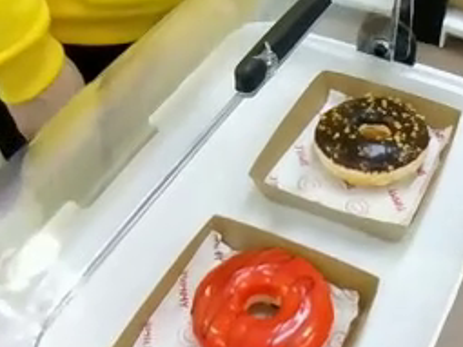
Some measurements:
Suppose a gust pushed the red-glazed donut at pixel (264, 309) leftward in the camera's view. Would that bring it nearer to the chocolate donut at pixel (373, 140) side to side? no
Would the claim 'the chocolate donut at pixel (373, 140) sits to the left of the red-glazed donut at pixel (264, 309) from the camera's view' be accurate? no
Someone facing the camera is told to glance toward the square brown cardboard holder at pixel (442, 115). With 12 o'clock straight ahead, should they glance nearer 9 o'clock or 3 o'clock? 9 o'clock
If this photo were placed immediately to the left of another photo, would the square brown cardboard holder at pixel (442, 115) be closer to the join than to this photo's outer edge? yes
